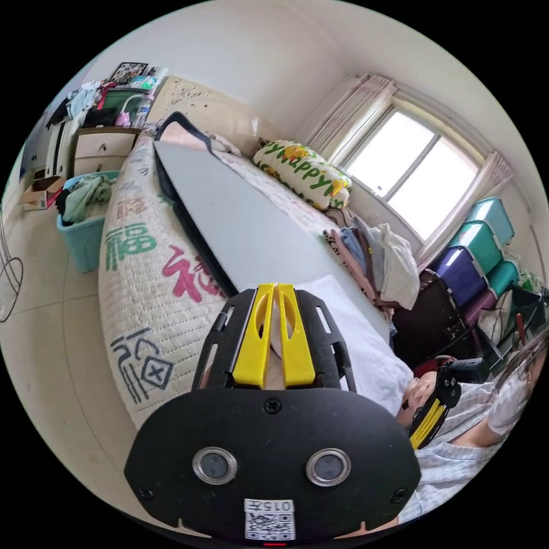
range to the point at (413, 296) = 62.8 cm.
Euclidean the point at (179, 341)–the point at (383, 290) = 72.4 cm.
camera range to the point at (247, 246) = 33.7 cm.
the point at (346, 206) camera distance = 164.2 cm.
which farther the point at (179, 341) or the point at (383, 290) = The point at (383, 290).
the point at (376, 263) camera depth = 62.5 cm.
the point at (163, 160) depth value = 44.4 cm.
